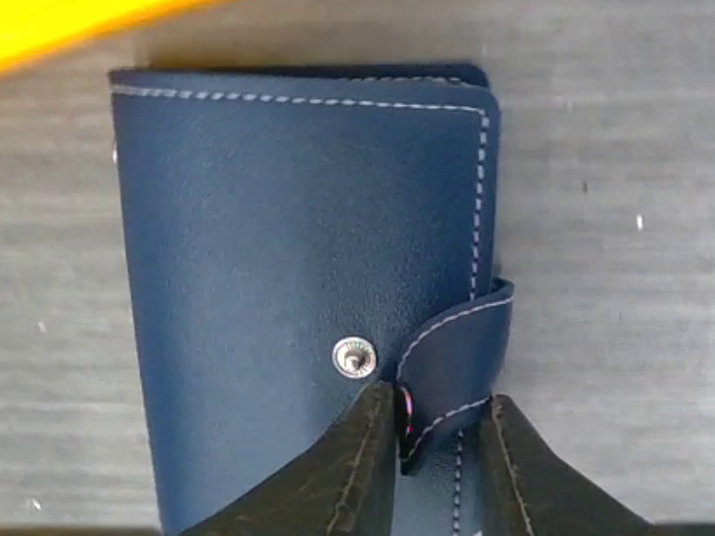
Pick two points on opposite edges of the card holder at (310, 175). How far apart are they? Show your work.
Actual size ~ 7.8 cm
Opposite edges: (136, 344), (509, 315)
Size in pixels = sqrt((509 - 136)**2 + (344 - 315)**2) = 374 px
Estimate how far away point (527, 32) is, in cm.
14.6
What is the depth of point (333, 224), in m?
0.141
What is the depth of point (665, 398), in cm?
16.6
